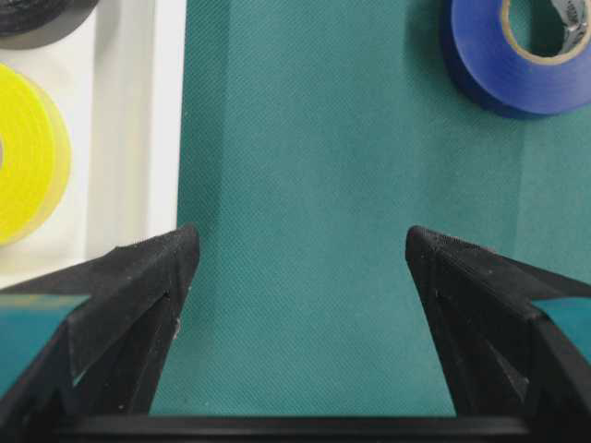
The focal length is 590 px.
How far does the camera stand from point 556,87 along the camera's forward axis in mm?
224

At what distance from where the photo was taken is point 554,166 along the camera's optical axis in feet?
0.796

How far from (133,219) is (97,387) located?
0.374 ft

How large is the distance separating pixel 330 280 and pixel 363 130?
0.204 feet

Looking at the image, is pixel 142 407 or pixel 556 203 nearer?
pixel 142 407

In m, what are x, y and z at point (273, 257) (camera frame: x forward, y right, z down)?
(0.237, -0.005, 0.016)

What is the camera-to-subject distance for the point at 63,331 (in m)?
0.094

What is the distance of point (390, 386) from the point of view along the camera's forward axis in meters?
0.240

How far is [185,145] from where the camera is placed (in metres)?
0.235

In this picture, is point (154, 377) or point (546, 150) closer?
point (154, 377)

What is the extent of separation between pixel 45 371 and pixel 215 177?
0.152 m

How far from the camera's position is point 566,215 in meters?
0.243

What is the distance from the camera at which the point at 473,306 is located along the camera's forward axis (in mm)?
114

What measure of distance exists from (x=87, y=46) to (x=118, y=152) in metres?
0.044

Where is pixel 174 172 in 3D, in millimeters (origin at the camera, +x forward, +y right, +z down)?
(196, -37, -15)

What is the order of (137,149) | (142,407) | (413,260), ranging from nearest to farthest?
1. (142,407)
2. (413,260)
3. (137,149)

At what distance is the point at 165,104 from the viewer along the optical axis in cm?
19.4

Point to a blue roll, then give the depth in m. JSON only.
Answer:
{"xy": [517, 64], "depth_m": 0.223}
